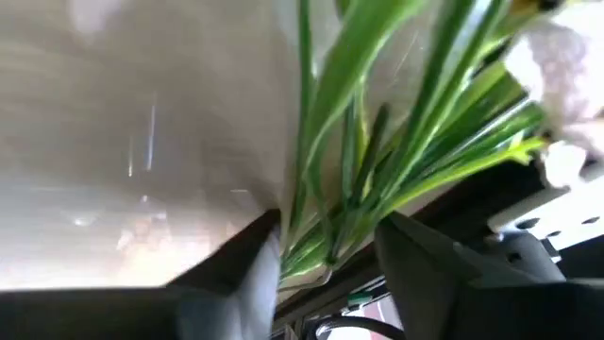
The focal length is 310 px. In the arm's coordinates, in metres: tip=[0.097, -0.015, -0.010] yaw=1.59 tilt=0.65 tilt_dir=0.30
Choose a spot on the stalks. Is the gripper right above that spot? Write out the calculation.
Stalks: pixel (325, 250)
Going straight down, the gripper lands at: (330, 219)
Gap right in the picture ~ -0.003 m
Gap up in the picture ~ -0.006 m
Picture right, in the arm's axes = (cos(yaw), sin(yaw)) = (cos(1.59), sin(1.59)) = (-0.019, 1.000)
Picture up, in the arm's axes = (-sin(yaw), cos(yaw)) = (-1.000, -0.019)
Move = gap right * picture right + gap up * picture up = -0.003 * (-0.019, 1.000) + (-0.006) * (-1.000, -0.019) = (0.006, -0.003) m
New position = tip + move = (0.097, -0.015) + (0.006, -0.003) = (0.103, -0.018) m
Distance to move = sqrt(0.006**2 + (-0.003)**2) = 0.007 m
Lined up (within 0.02 m)? 0.007 < 0.02, so yes
